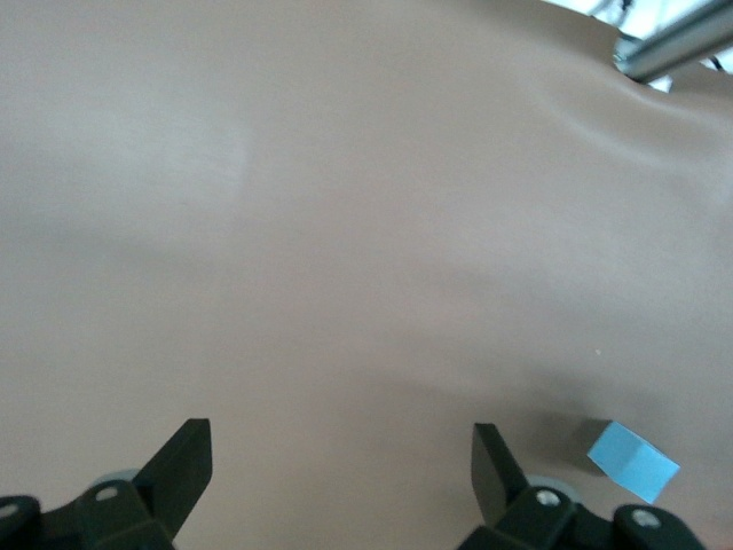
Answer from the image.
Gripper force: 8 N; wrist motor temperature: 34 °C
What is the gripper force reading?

8 N

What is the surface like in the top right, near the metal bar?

Smooth with soft wrinkles or ripples

What's the z-distance of the metal frame bar at 675,46 from the camera? Answer in a sentence.

I'd estimate 44.8 cm.

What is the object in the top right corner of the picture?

It is a shiny metal bar or tube.

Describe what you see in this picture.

A small blue block lies on a pale, greyish-beige surface near the black fingers of a gripper, with a metal bar in the top right corner.

Find the depth of the spot at 166,361. Tell me briefly.

Looks like 54.5 cm.

